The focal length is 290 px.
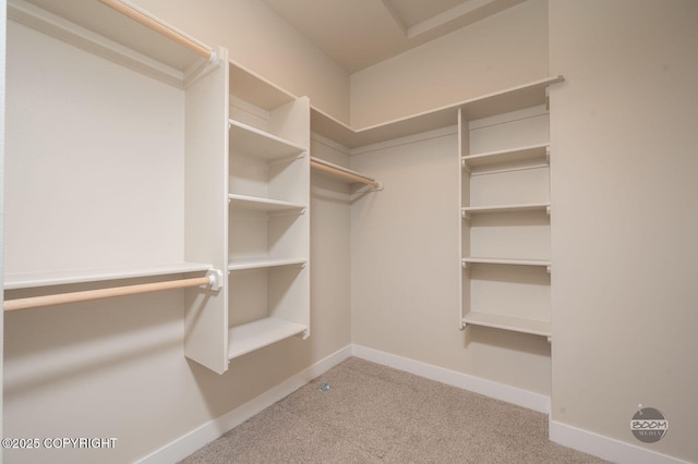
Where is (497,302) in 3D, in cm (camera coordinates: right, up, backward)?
(110, -52, -212)

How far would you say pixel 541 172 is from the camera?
199 centimetres

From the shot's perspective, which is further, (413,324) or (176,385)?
(413,324)

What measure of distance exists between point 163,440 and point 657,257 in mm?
2720

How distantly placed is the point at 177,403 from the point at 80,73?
167 cm

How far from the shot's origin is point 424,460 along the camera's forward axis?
5.10 feet

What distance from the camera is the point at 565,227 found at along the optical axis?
1688 mm

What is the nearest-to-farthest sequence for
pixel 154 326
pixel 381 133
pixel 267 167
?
pixel 154 326, pixel 267 167, pixel 381 133

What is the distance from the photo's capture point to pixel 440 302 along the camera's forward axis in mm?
2385

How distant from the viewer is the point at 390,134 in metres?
2.51

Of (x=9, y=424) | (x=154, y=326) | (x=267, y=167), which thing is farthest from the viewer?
(x=267, y=167)

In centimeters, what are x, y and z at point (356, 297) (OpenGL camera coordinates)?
(7, -66, -287)

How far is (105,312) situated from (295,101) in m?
1.56

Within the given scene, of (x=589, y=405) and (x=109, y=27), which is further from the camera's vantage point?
(x=589, y=405)

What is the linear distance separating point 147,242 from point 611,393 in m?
2.59

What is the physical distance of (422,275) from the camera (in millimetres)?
2484

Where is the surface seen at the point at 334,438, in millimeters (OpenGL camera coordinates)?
(-87, -1227, -1704)

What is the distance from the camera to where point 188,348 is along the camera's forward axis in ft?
5.13

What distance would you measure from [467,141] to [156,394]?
252 cm

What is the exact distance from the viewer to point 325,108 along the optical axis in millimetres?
2596

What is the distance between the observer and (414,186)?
99.3 inches

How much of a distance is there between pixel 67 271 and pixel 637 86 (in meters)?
2.86

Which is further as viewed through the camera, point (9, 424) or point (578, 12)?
point (578, 12)
